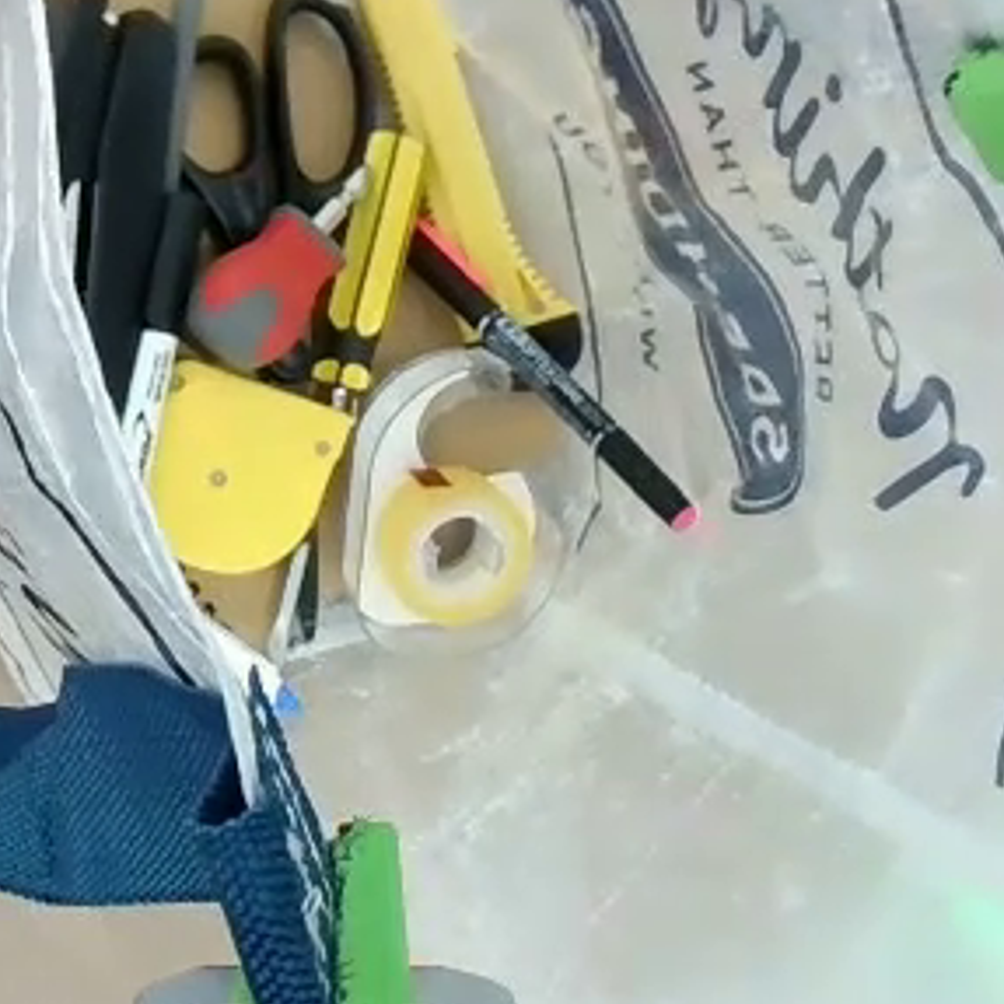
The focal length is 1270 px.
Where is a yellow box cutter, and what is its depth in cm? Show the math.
Pixel: (365, 288)
Opposite edges: (337, 404), (403, 136)
Apparent span = √((403 - 337)² + (404 - 136)²) = 276 px
Physical span ≈ 8.2 cm
Distance from the camera = focal length × physical span / apparent span = 1270 × 8.2 / 276 = 37.7 cm
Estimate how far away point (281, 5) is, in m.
0.36
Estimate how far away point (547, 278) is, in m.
0.41
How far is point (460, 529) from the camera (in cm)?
40.8
